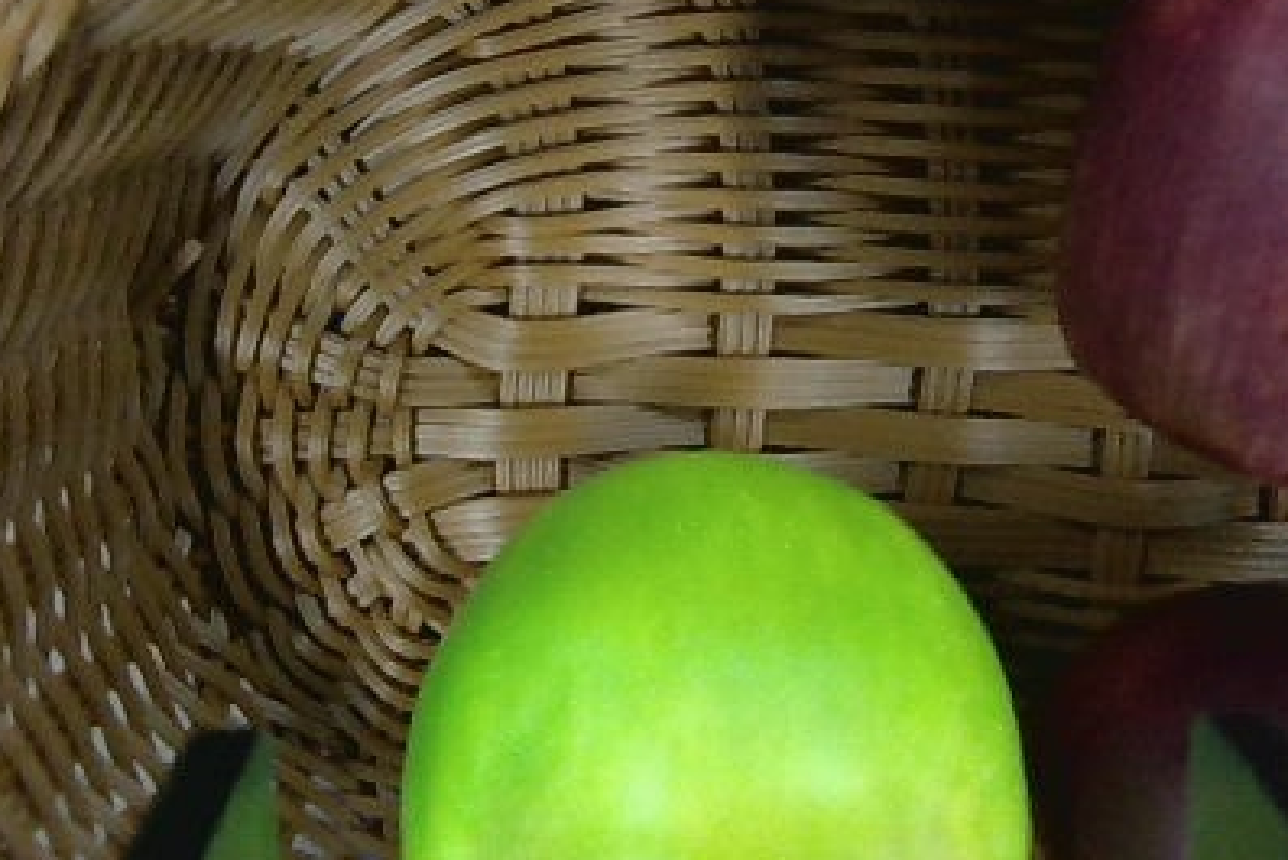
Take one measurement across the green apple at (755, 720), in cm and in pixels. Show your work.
Physical span: about 7.5 cm
Edge pixels: (413, 720), (1013, 720)
Span in pixels = 1013 - 413 = 600 px
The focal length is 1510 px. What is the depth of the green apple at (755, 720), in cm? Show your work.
Depth = focal length * physical span / span in pixels = 1510 * 7.5 / 600 = 18.9 cm
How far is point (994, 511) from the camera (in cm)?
24.8
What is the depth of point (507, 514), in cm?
24.3
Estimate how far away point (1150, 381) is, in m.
0.197
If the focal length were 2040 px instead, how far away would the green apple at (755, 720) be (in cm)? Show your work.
Depth = focal length * physical span / span in pixels = 2040 * 7.5 / 600 = 25.5 cm
